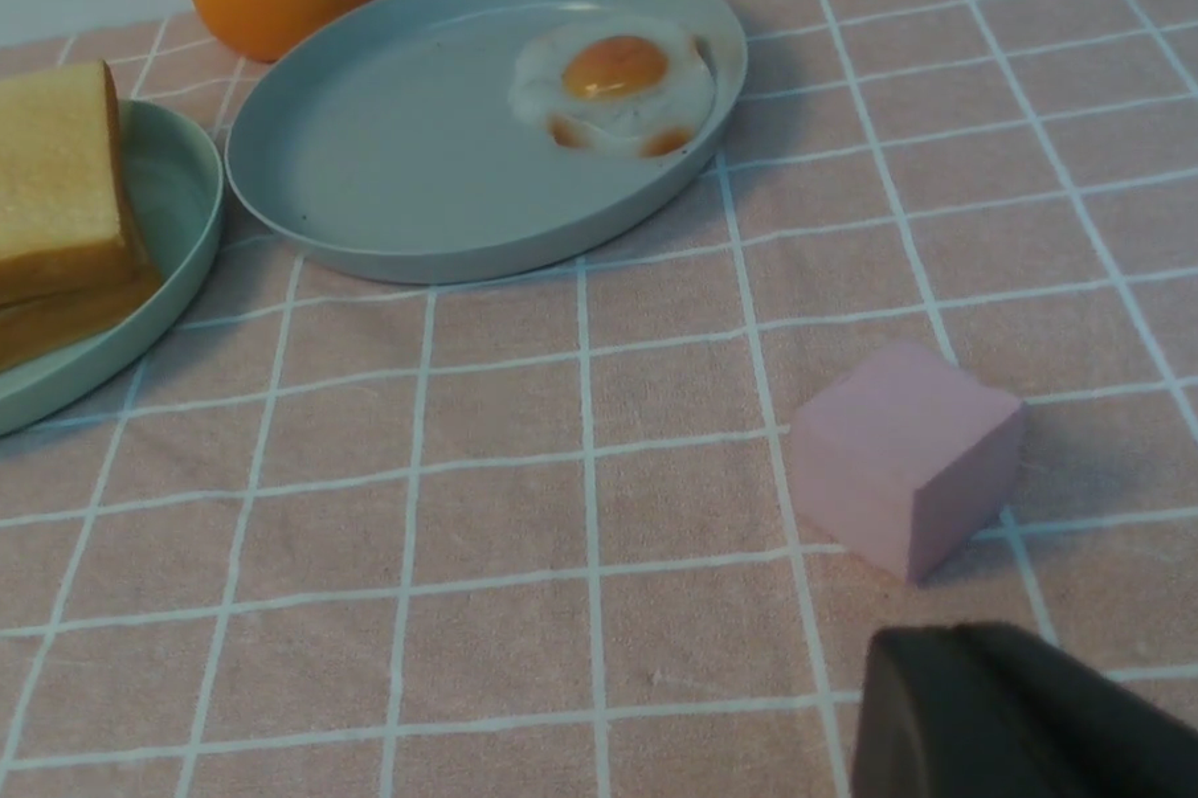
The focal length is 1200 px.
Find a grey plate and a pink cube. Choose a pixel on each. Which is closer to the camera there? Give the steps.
Grey plate: at (387, 164), depth ~ 43.6 cm
Pink cube: at (911, 433), depth ~ 25.2 cm
Comparison: 25.2 < 43.6
Answer: pink cube
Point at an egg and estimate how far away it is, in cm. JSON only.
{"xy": [610, 89], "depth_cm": 42.8}
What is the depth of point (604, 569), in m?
0.289
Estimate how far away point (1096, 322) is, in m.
0.311
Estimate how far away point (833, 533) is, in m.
0.280
